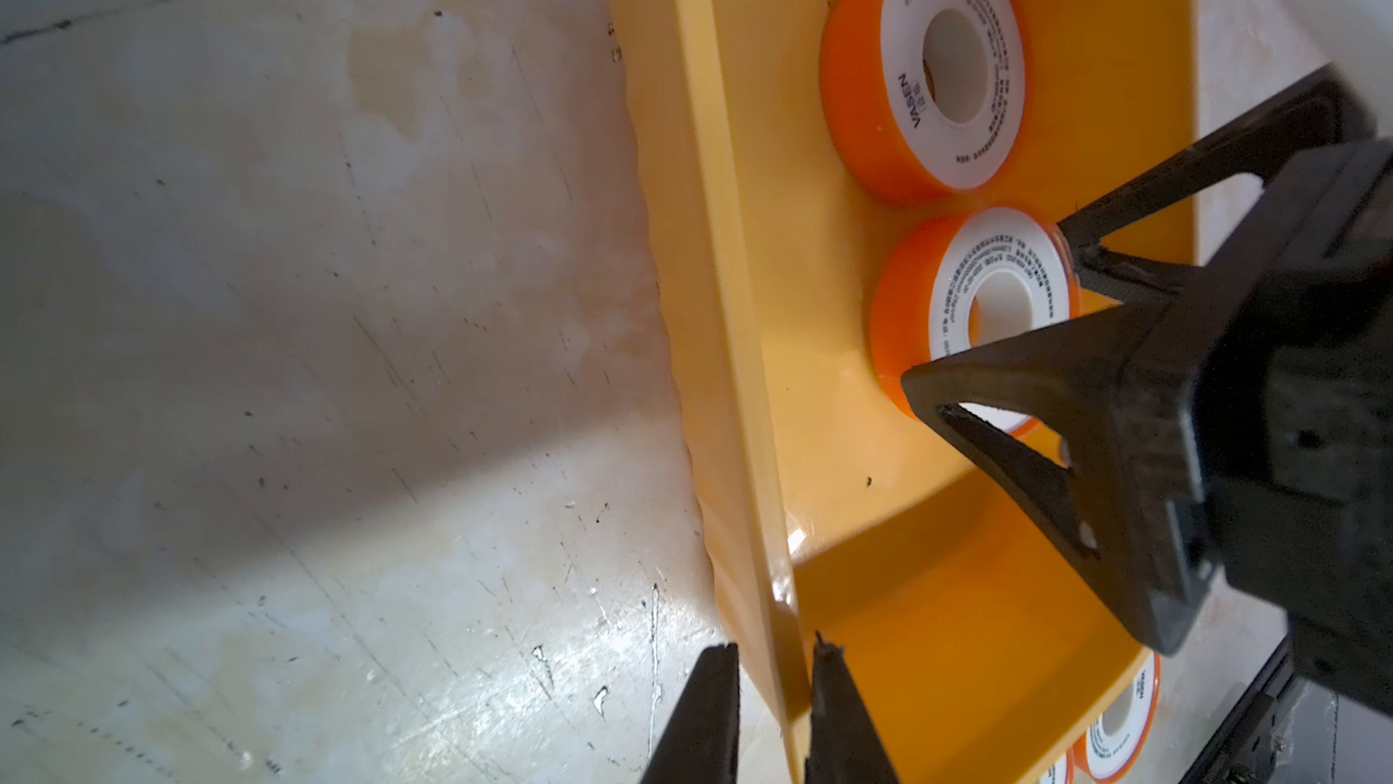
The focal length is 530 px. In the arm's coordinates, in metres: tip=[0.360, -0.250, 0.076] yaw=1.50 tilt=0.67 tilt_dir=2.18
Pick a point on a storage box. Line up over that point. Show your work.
Storage box: pixel (736, 334)
Where the gripper would land: (761, 681)
Error right in the image ~ -0.008 m
Error up in the image ~ 0.059 m
Image right, in the arm's axes = (cos(yaw), sin(yaw)) = (cos(1.50), sin(1.50)) = (0.071, 0.997)
Image up, in the arm's axes = (-sin(yaw), cos(yaw)) = (-0.997, 0.071)
Move = error right * image right + error up * image up = -0.008 * (0.071, 0.997) + 0.059 * (-0.997, 0.071) = (-0.059, -0.004) m
Target = tip + move = (0.360, -0.250) + (-0.059, -0.004) = (0.301, -0.254) m
Distance to move = sqrt((-0.059)**2 + (-0.004)**2) = 0.059 m
Lined up before moving (within 0.02 m)? 0.059 >= 0.02, so no
